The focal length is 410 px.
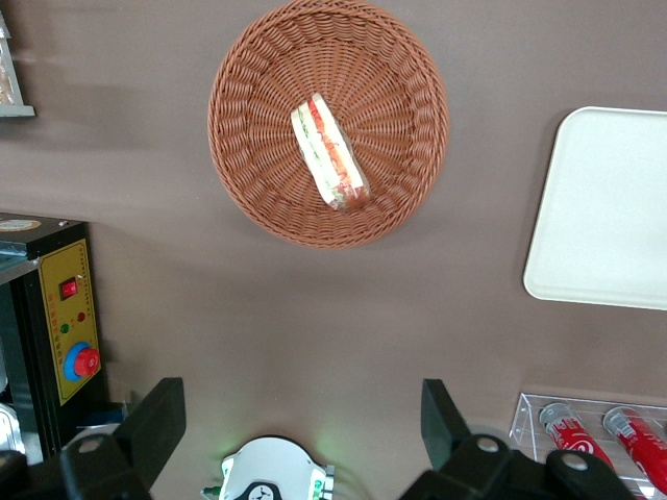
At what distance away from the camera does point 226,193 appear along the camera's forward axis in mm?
576

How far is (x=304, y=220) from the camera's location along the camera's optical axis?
557mm

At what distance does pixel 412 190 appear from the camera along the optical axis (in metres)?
0.519

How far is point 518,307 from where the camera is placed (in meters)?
0.602

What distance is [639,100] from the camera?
0.502m

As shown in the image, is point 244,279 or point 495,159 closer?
point 495,159

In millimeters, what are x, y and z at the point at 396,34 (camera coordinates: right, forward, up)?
(67, 448, 246)

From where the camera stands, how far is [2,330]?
1.674ft

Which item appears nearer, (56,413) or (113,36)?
(113,36)

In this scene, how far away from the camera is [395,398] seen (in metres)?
0.669

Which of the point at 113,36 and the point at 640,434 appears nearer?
the point at 113,36

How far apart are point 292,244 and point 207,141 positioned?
0.184 m

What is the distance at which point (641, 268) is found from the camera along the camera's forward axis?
0.569 meters

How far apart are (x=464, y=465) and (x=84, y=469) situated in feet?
0.297

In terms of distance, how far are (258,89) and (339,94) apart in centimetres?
10.3

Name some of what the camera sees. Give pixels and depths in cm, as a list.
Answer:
- sandwich [330,151]: 45.9 cm
- cream tray [610,208]: 54.7 cm
- round reddish-brown wicker basket [251,156]: 54.5 cm
- black control box [63,333]: 56.3 cm

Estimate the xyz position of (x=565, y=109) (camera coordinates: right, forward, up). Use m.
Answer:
(0.291, 0.511, 0.185)

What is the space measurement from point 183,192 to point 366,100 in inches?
11.26
